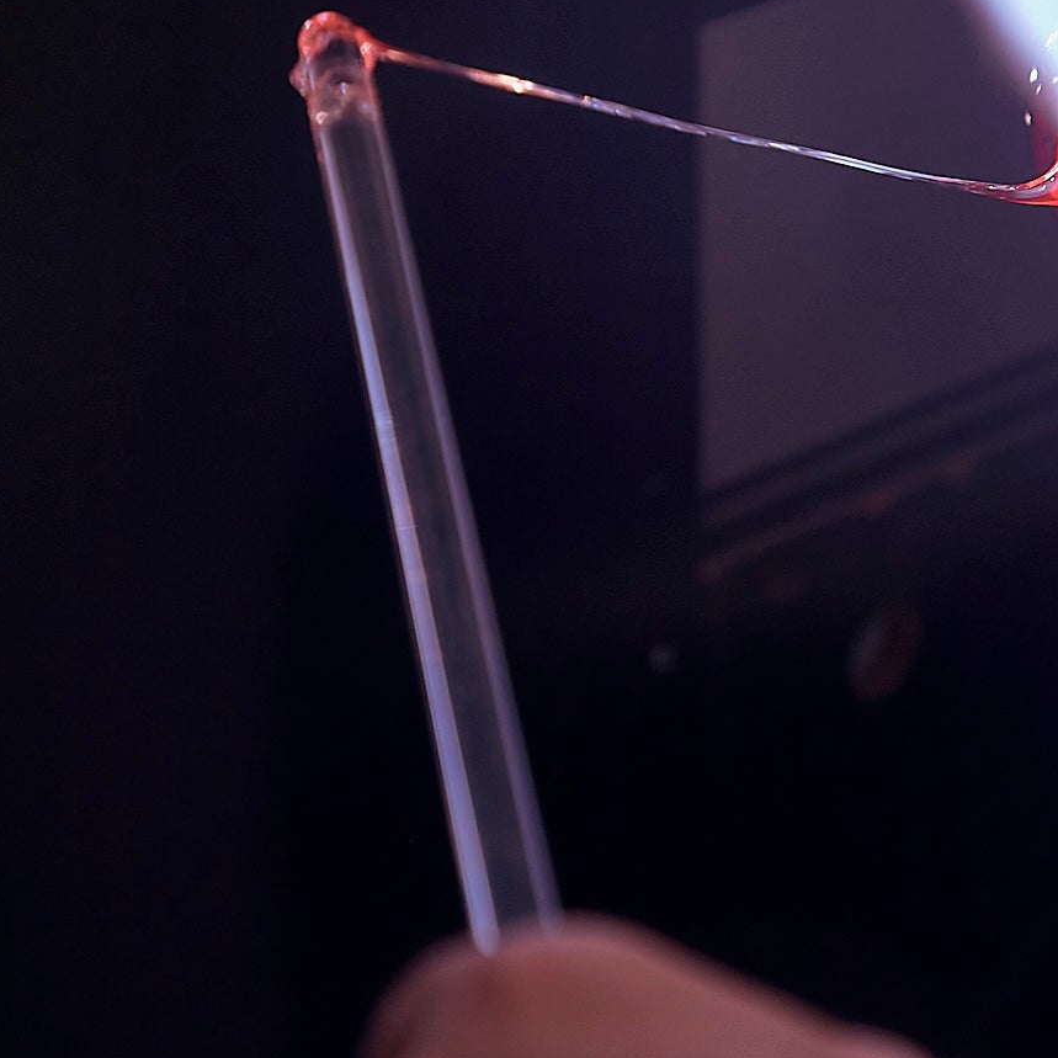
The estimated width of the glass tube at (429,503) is 1.2 centimeters.
